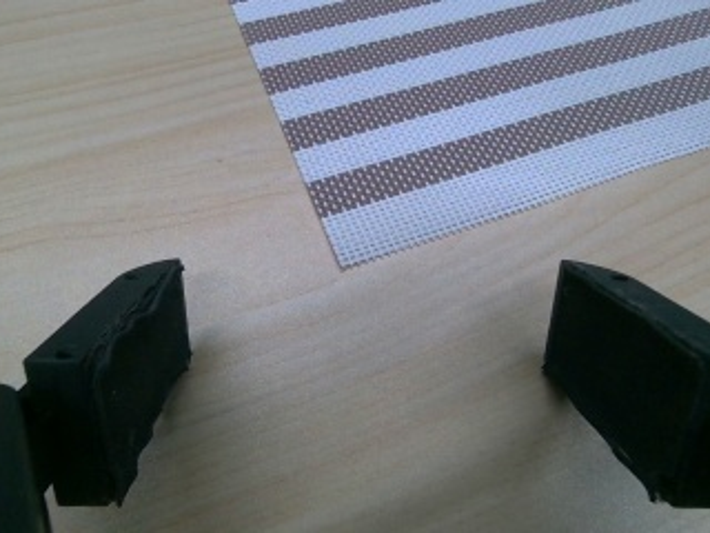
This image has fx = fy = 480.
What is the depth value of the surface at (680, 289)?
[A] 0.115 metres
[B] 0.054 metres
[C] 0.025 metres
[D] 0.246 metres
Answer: A
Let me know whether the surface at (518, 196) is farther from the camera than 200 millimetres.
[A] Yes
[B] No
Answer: B
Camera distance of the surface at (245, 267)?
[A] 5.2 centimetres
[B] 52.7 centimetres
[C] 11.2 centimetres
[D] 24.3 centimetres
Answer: C
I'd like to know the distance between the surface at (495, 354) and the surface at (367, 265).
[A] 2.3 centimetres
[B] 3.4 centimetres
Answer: B
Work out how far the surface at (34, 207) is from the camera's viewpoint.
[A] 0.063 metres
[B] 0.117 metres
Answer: B
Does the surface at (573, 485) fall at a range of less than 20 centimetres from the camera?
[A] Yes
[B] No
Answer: A
